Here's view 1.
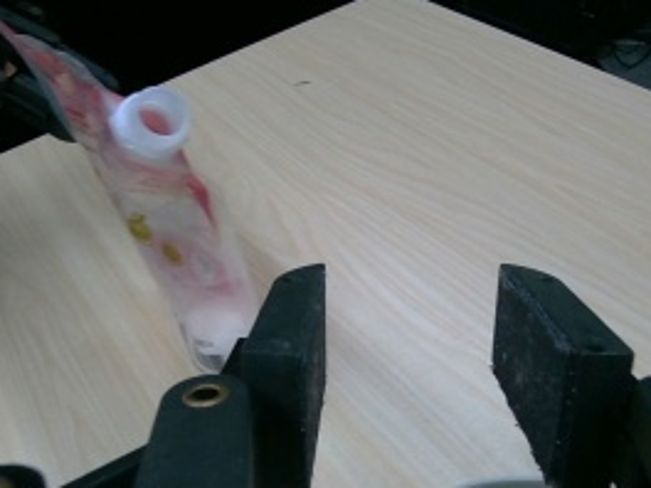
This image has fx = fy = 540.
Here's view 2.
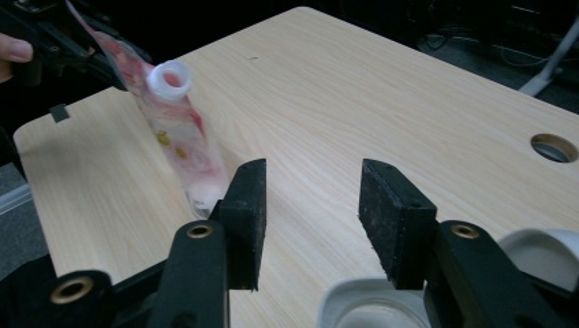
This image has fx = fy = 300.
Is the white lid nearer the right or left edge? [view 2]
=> left
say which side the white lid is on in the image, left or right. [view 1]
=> left
